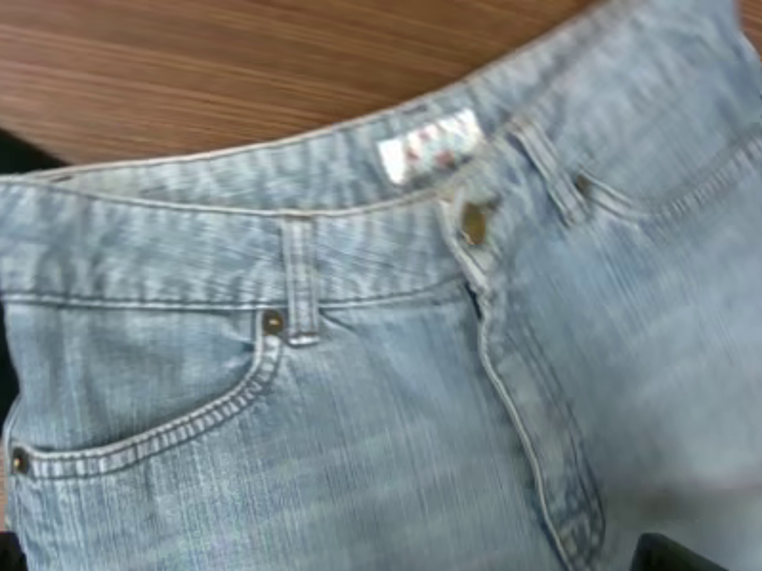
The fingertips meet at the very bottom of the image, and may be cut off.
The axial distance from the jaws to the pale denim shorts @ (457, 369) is 17 centimetres.
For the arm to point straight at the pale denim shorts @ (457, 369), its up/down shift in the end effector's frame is 6 centimetres down.
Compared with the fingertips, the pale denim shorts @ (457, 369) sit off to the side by 5 centimetres to the right.
